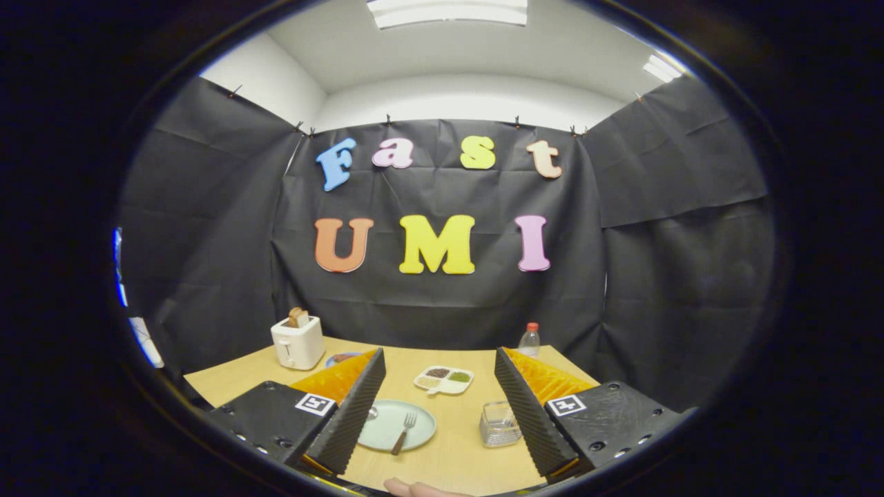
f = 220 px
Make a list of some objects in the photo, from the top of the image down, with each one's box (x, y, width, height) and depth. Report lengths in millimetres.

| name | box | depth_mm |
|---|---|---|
| yellow letter | [461, 136, 35, 33] | 1139 |
| blue letter | [316, 138, 40, 54] | 1106 |
| pink letter | [372, 138, 42, 30] | 1129 |
| orange letter | [527, 140, 35, 39] | 1122 |
| yellow letter | [399, 215, 75, 59] | 1080 |
| pink letter | [515, 215, 36, 56] | 1047 |
| orange letter | [315, 218, 59, 55] | 1031 |
| bottle with red cap | [518, 322, 22, 36] | 529 |
| white divided dish | [414, 365, 60, 30] | 522 |

